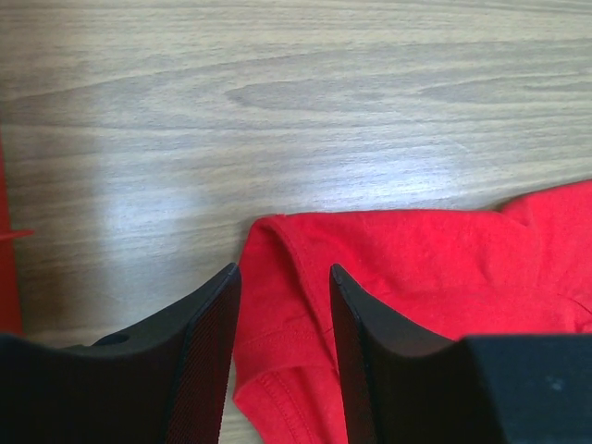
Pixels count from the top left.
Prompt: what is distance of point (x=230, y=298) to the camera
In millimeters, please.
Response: 119 millimeters

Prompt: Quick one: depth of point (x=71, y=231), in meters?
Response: 0.182 meters

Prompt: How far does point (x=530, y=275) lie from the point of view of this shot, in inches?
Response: 9.2 inches

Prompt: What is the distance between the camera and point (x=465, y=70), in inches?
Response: 8.7 inches

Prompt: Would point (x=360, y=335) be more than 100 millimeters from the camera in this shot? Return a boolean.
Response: false

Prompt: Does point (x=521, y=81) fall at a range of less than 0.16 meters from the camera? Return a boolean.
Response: false

